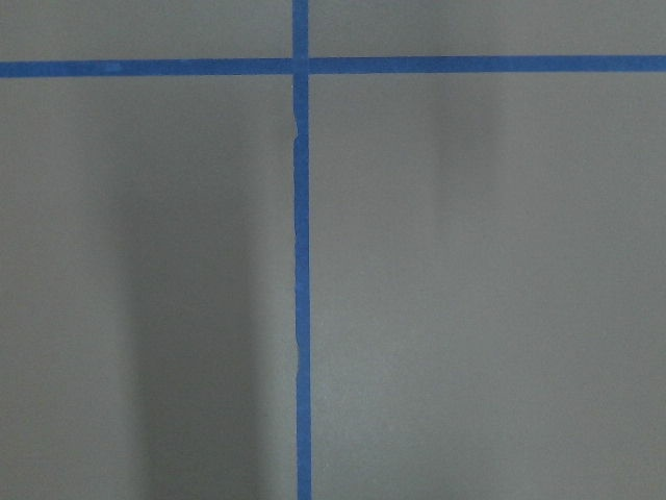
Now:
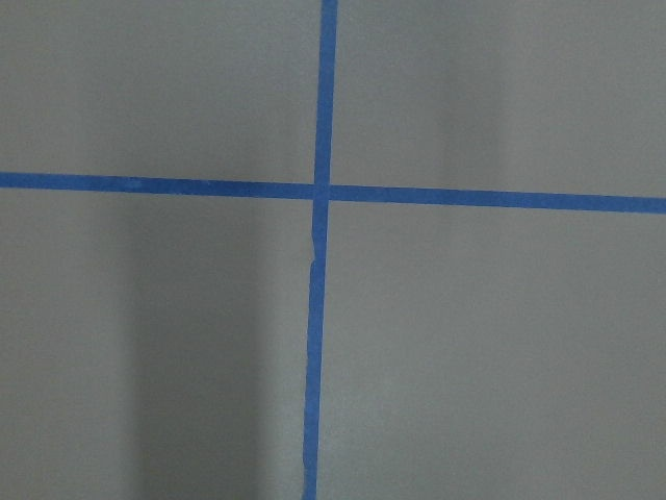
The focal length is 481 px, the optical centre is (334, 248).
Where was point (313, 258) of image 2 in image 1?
[297, 137]
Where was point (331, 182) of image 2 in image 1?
[310, 55]
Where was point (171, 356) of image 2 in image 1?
[158, 245]
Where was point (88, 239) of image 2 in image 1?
[71, 127]
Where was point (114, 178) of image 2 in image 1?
[93, 62]
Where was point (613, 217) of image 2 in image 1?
[619, 78]
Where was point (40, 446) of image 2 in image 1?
[36, 338]
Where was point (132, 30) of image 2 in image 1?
out of view
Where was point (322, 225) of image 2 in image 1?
[304, 101]
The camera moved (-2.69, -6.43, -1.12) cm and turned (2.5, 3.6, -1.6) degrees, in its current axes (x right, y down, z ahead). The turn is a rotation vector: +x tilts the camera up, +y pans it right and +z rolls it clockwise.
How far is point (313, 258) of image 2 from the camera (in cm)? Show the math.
Same point in image 1: (297, 137)
Lens distortion: small
With the camera's turn undone = (297, 137) rotated by (-2.5, -3.6, 1.6) degrees = (270, 157)
Shift in y = 157 − 258 = -101 px
Pixels from centre = 157 − 248 = -91 px
Depth = (focal length × move down − pixels from centre × move ahead) / shift = (481 × (-6.43) − (-91) × (-1.12)) / (-101) = (-3092.83 − 101.92) / (-101) = -3194.75 / (-101) = 31.6 cm
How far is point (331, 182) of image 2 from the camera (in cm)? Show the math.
Same point in image 1: (310, 55)
Lens distortion: small
With the camera's turn undone = (310, 55) rotated by (-2.5, -3.6, 1.6) degrees = (285, 77)
Shift in y = 77 − 182 = -105 px
Pixels from centre = 77 − 248 = -171 px
Depth = (focal length × move down − pixels from centre × move ahead) / shift = (481 × (-6.43) − (-171) × (-1.12)) / (-105) = (-3092.83 − 191.52) / (-105) = -3284.35 / (-105) = 31.3 cm
